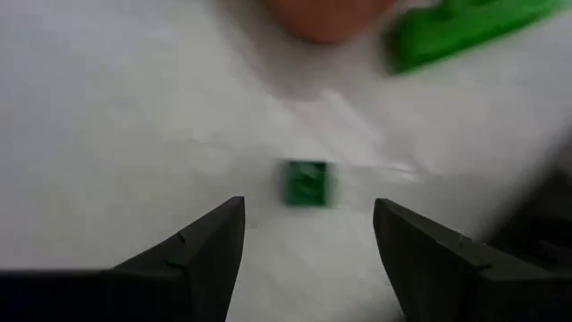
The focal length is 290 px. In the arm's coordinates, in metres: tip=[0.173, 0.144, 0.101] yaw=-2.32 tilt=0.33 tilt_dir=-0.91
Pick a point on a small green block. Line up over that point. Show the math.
Small green block: at (307, 182)
Spot straight below the gripper: (293, 182)
Error right in the image ≈ 0.009 m
Error up in the image ≈ 0.000 m
Image right, in the arm's axes = (cos(yaw), sin(yaw)) = (cos(-2.32), sin(-2.32)) = (-0.681, -0.732)
Image up, in the arm's axes = (-sin(yaw), cos(yaw)) = (0.732, -0.681)
Move = error right × image right + error up × image up = 0.009 × (-0.681, -0.732) + 0.000 × (0.732, -0.681) = (-0.006, -0.007) m
New position = tip + move = (0.173, 0.144) + (-0.006, -0.007) = (0.167, 0.137) m
Length of the move = √((-0.006)² + (-0.007)²) = 0.009 m
Lined up to begin with (within 0.02 m)? 0.009 < 0.02, so yes
